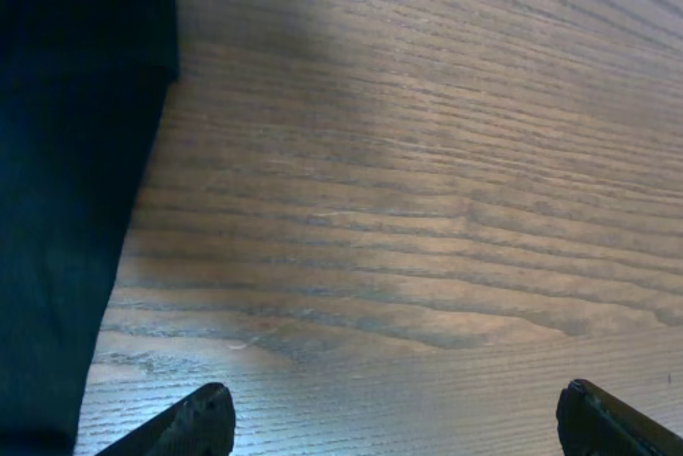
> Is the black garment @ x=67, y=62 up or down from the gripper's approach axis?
up
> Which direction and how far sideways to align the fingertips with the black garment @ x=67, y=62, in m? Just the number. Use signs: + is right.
-0.125
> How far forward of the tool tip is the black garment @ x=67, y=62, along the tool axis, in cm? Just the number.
11.1
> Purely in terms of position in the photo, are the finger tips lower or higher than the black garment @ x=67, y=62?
lower
